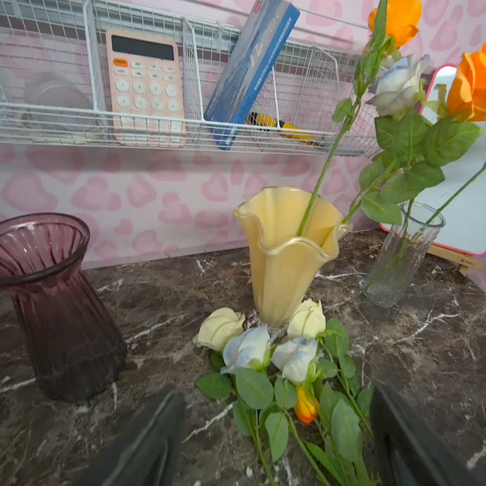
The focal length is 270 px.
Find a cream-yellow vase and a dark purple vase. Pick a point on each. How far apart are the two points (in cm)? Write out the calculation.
Cream-yellow vase: pixel (287, 258), depth: about 31.6 cm
Dark purple vase: pixel (24, 257), depth: about 28.4 cm
Offset in the image plane: about 27.5 cm
Depth offset = 31.6 - 28.4 = 3.2 cm
Total distance = sqrt(offset in the image plane^2 + depth offset^2) = sqrt(27.5^2 + 3.2^2) = 27.7 cm
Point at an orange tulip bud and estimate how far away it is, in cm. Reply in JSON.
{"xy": [306, 408], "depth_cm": 36.9}
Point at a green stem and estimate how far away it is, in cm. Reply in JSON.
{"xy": [315, 467], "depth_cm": 34.1}
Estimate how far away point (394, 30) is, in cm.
36.5
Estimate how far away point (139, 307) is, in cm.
48.1
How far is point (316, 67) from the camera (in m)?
0.472
